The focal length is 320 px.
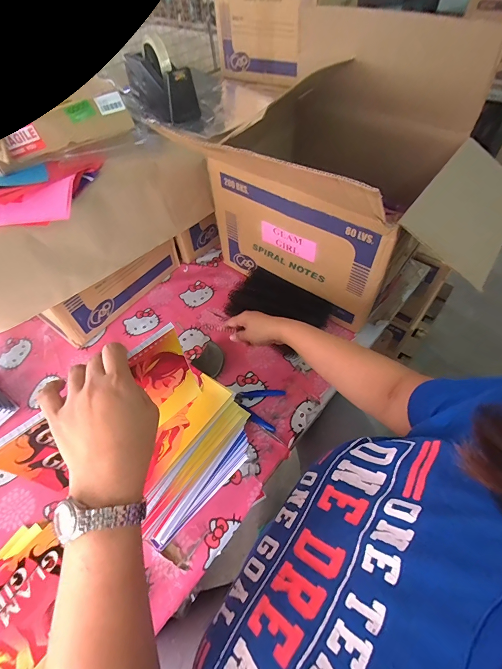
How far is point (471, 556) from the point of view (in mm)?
180

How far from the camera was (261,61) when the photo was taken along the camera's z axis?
2.605 ft

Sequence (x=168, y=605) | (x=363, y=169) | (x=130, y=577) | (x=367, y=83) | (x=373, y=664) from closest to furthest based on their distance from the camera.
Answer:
(x=373, y=664), (x=130, y=577), (x=168, y=605), (x=367, y=83), (x=363, y=169)

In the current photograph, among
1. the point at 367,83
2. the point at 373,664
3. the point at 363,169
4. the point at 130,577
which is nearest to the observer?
the point at 373,664

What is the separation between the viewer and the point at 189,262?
87.4 cm

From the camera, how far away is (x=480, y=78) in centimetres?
52.4

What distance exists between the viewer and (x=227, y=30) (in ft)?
2.627

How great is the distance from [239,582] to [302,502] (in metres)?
0.087

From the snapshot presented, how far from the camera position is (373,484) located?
0.275 m

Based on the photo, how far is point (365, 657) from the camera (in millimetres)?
180

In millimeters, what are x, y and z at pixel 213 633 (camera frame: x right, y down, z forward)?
(-30, 242, 257)

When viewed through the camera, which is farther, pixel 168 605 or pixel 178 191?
pixel 178 191

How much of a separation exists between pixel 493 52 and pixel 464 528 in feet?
2.160

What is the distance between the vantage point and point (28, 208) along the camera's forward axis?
50.0 centimetres

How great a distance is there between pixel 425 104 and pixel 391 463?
0.713m

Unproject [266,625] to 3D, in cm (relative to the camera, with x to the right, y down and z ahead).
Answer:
(1.1, 21.1, 23.1)

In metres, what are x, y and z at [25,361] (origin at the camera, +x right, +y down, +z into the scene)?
(-0.514, 0.061, 0.726)

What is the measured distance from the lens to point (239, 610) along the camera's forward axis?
0.843 ft

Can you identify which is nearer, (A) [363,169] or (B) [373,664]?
(B) [373,664]

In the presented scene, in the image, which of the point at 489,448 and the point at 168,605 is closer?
the point at 489,448

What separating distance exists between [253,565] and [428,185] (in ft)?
2.946

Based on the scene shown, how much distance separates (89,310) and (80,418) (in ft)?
1.629

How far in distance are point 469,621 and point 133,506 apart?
0.218 meters
